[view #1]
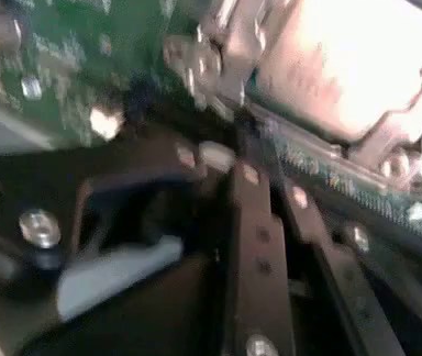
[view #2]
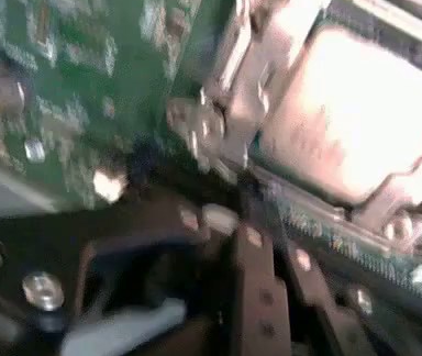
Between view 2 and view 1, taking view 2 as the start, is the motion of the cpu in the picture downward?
No.
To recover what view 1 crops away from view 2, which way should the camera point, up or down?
Up.
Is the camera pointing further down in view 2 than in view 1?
No.
